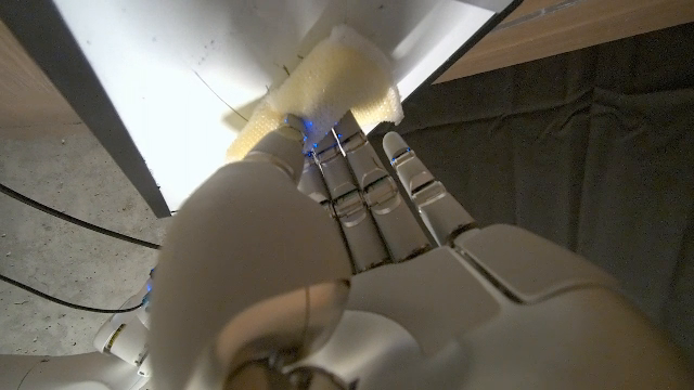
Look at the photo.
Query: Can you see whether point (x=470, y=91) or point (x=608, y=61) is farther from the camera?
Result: I think point (x=470, y=91).
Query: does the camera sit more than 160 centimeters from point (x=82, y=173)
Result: Nope
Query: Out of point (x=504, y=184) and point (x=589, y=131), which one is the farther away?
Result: The more distant is point (x=504, y=184).
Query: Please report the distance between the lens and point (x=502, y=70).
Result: The camera is 44.9 centimeters from point (x=502, y=70).
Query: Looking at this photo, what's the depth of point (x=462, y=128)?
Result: Point (x=462, y=128) sits about 53.1 centimeters away.
